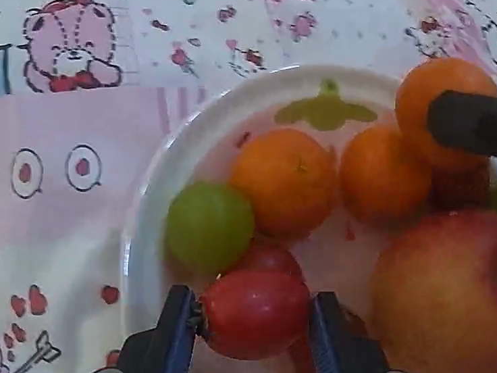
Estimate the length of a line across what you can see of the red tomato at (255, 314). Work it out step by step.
Real span ≈ 2.5 cm
Opposite edges: (255, 271), (255, 359)
Span in pixels = 359 - 271 = 88 px
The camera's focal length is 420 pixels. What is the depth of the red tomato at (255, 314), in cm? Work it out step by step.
Distance = focal length * real span / span in pixels = 420 * 2.5 / 88 = 11.9 cm
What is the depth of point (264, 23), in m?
0.198
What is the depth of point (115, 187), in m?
0.155
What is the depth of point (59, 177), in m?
0.149
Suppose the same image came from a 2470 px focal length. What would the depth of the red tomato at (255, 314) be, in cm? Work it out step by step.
Distance = focal length * real span / span in pixels = 2470 * 2.5 / 88 = 70.2 cm
